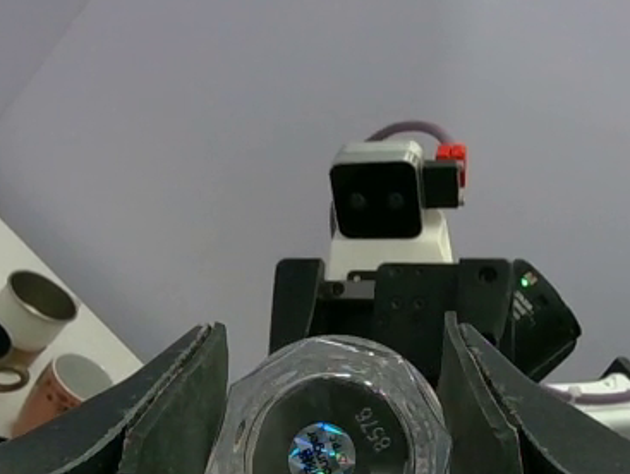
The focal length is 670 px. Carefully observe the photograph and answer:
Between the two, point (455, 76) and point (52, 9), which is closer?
point (455, 76)

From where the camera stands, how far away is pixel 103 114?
961 millimetres

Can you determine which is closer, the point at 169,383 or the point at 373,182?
the point at 169,383

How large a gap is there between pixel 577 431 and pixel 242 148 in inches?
33.00

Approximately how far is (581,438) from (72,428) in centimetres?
7.6

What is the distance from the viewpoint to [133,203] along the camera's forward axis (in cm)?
95.3

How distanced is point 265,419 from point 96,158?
2.897 ft

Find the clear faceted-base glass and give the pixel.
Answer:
(327, 455)

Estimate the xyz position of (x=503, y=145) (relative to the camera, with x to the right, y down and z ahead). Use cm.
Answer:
(23.1, -11.2, 80.9)

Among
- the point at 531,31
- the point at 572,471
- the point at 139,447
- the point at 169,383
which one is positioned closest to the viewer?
the point at 572,471

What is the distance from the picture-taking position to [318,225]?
0.886 m

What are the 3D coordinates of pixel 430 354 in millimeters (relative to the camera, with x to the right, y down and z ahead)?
(49, 50, 279)

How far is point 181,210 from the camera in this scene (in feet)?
3.069

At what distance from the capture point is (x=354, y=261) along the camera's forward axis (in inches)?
12.26

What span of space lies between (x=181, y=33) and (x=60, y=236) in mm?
332

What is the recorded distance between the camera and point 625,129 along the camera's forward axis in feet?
2.515

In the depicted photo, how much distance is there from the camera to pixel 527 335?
1.134 feet

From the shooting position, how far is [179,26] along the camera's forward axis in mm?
926
